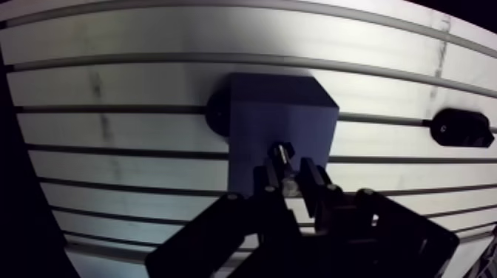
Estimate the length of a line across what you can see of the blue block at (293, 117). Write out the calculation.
Real size: about 8.0 cm
Endpoints: (226, 138), (336, 104)
Size in pixels = sqrt((336 - 226)^2 + (138 - 104)^2) = 115 px
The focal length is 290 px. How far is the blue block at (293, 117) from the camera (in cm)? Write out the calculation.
Depth = focal length * real size / size in pixels = 290 * 8.0 / 115 = 20.2 cm
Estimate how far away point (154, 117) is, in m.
0.264
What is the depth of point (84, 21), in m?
0.213
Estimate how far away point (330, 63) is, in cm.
24.4
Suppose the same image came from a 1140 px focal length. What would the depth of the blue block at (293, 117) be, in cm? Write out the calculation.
Depth = focal length * real size / size in pixels = 1140 * 8.0 / 115 = 79.3 cm
